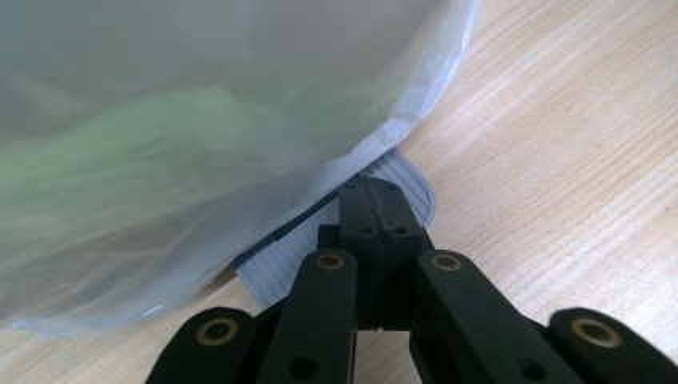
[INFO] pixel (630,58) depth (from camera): 13.8 cm
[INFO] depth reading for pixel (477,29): 15.3 cm
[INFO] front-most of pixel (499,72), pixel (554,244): pixel (554,244)
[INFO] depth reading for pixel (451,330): 5.5 cm
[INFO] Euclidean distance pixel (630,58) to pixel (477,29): 6.0 cm
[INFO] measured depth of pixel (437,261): 7.4 cm
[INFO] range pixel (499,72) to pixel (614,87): 4.3 cm
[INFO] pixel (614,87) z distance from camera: 13.4 cm
